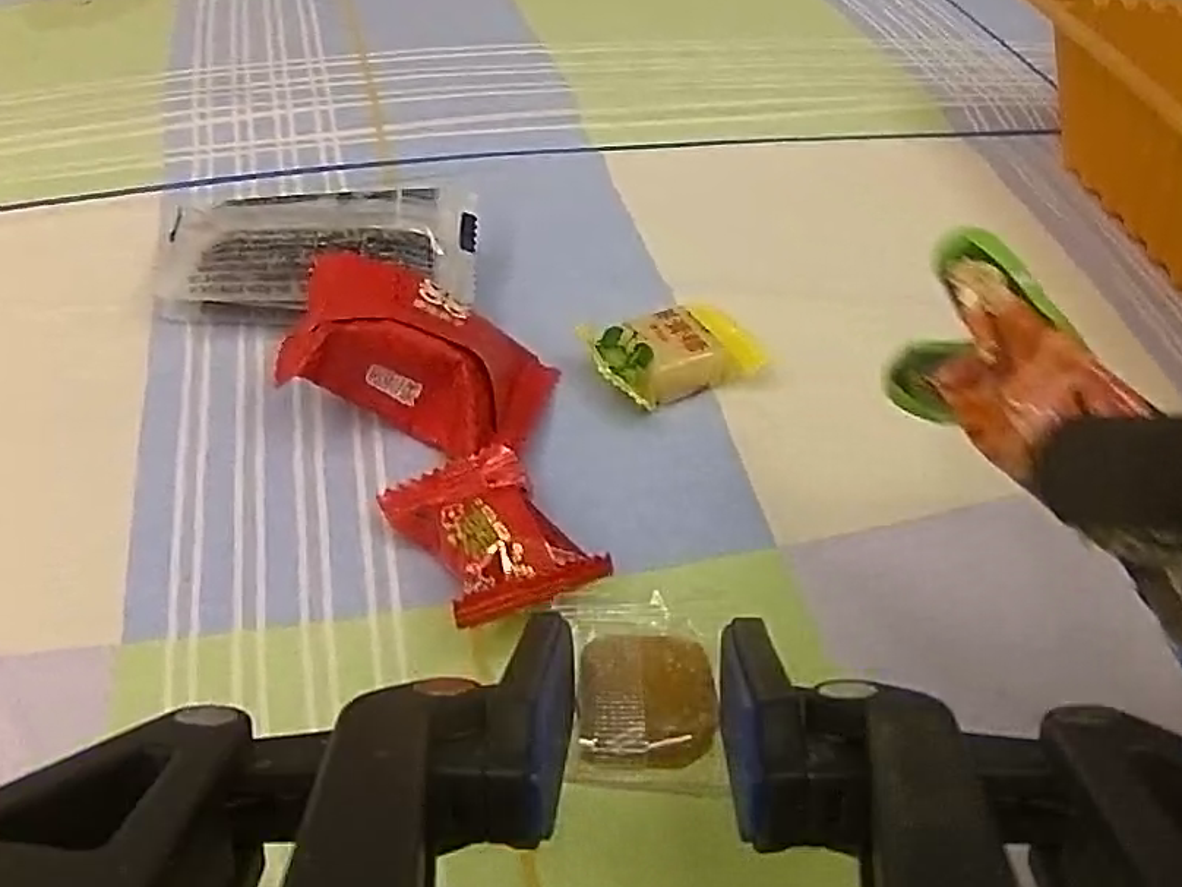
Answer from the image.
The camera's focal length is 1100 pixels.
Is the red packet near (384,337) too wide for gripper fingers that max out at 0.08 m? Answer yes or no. no
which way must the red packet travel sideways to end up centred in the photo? right
